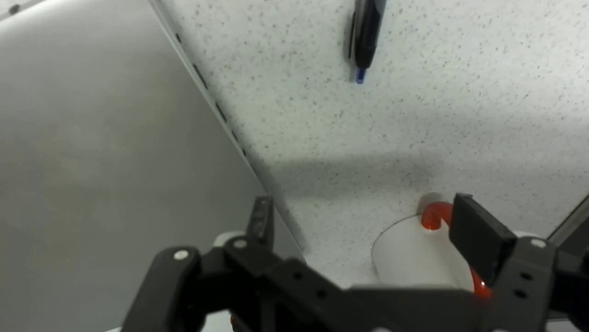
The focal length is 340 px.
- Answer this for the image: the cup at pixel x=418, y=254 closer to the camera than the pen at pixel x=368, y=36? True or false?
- False
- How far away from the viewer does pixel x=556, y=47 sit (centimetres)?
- Approximately 20.1 centimetres
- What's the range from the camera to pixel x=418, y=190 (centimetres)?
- Approximately 26.5 centimetres
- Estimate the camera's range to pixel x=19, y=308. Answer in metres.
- Approximately 0.260 metres
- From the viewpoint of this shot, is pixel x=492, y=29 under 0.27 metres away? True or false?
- True
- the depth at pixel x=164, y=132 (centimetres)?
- Approximately 18.0 centimetres
